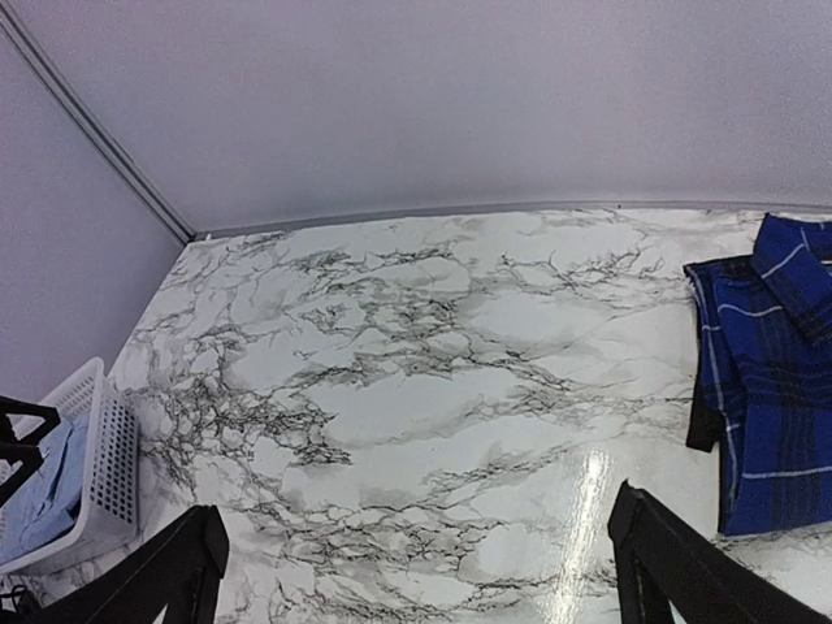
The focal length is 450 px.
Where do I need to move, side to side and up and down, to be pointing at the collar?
right by 300 mm, up by 19 mm
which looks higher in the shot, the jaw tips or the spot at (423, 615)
the jaw tips
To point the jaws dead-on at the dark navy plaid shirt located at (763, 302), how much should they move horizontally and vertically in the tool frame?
right by 267 mm, down by 22 mm
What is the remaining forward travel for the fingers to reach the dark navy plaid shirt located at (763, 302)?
approx. 172 mm
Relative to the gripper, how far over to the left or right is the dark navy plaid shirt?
right by 267 mm
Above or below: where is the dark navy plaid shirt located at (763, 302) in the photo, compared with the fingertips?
above
